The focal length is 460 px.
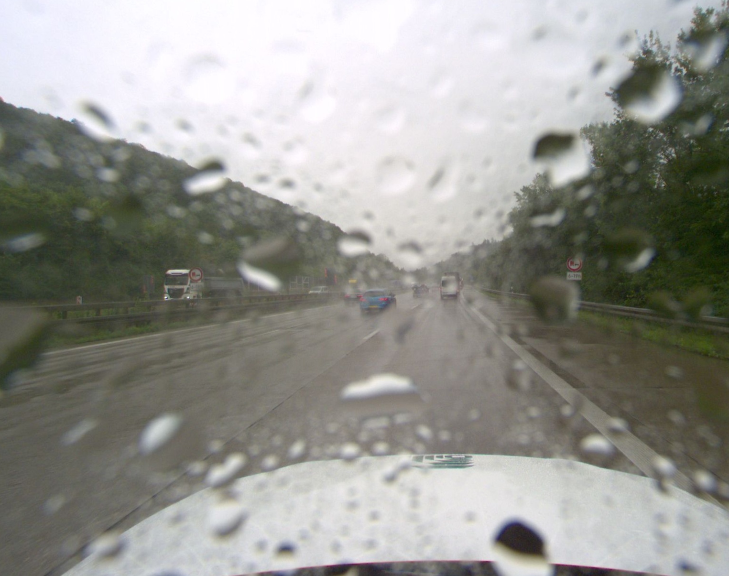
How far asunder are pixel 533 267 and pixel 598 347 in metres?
4.86

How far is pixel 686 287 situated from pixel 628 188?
241 inches

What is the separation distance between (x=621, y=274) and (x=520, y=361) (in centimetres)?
1842

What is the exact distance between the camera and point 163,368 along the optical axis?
24.1 m

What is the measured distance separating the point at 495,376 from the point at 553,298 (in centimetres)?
1626

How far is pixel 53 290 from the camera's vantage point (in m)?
46.6

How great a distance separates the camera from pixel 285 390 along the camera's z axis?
23.8ft

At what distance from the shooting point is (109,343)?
14.9 m

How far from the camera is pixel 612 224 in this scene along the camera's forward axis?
23446 mm

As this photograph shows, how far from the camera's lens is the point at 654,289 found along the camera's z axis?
21593 mm

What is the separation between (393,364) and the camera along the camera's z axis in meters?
9.08

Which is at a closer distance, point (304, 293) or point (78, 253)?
point (304, 293)

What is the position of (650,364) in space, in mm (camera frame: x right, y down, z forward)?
(5159, 1370, 7701)

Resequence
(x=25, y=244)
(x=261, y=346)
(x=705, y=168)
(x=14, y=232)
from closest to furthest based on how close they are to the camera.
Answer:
(x=261, y=346) → (x=705, y=168) → (x=14, y=232) → (x=25, y=244)

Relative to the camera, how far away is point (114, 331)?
54.8 feet

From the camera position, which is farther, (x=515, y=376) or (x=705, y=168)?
(x=705, y=168)

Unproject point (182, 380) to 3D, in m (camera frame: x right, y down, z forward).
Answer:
(-8.62, 4.47, 24.36)

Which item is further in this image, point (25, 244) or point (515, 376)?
point (25, 244)

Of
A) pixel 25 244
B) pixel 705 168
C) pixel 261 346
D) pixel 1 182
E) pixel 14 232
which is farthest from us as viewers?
pixel 1 182

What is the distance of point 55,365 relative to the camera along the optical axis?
1083cm

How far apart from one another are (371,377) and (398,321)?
1164cm

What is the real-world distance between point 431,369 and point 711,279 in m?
13.0

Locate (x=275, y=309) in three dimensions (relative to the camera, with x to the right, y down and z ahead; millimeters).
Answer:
(-5487, 1316, 31297)
